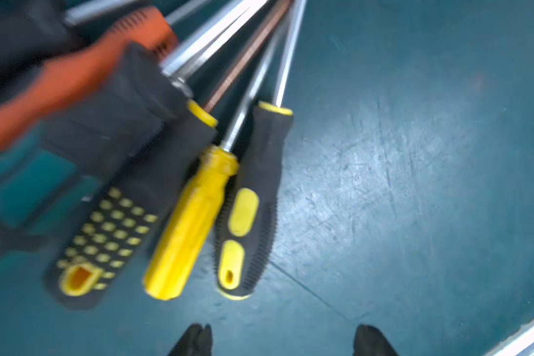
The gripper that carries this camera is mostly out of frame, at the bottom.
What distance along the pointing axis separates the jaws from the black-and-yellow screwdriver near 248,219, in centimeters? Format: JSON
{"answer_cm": 5.1}

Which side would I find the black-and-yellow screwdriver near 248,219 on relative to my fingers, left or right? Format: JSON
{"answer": "left"}

